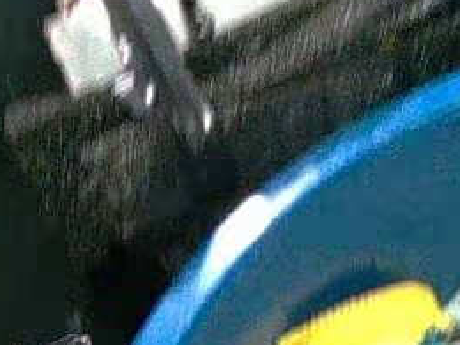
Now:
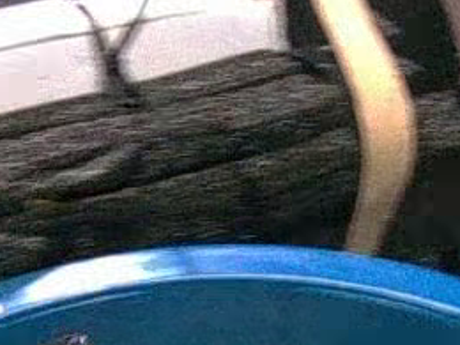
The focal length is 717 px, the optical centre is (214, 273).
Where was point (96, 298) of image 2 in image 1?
[454, 114]
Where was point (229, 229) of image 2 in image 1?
out of view
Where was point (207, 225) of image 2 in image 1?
out of view
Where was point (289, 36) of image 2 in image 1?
out of view
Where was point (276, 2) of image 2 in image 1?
out of view
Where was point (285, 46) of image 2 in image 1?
out of view
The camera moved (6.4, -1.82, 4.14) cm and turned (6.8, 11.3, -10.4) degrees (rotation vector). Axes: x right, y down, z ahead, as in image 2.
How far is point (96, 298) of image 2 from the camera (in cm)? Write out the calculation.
Same point in image 1: (454, 114)
Lens distortion: small
With the camera's turn undone = (454, 114) rotated by (-6.8, -11.3, 10.4) degrees = (318, 237)
Disparity in x = 318 - 96 = 222 px
Pixels from centre = 318 - 214 = 104 px
Depth = (focal length * move right - pixels from centre * move ahead) / disparity = (717 * 6.4 - 104 * 4.14) / 222 = (4588.8 - 430.56) / 222 = 4158.24 / 222 = 18.7 cm
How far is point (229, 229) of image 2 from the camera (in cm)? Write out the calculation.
Same point in image 1: out of view, so can't triangulate
Depth by eye ≈ 20.9 cm
